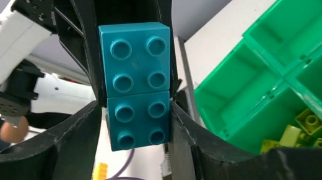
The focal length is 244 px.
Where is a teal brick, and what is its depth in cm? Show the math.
Pixel: (135, 83)
Edge pixels: (103, 61), (169, 56)
Size in the image = √((169 - 103)² + (61 - 56)²) = 66 px
True size ≈ 3.1 cm
Distance = focal length · true size / size in the image = 244 · 3.1 / 66 = 11.5 cm
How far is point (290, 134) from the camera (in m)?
0.341
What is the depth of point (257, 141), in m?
0.388
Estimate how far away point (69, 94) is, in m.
0.456
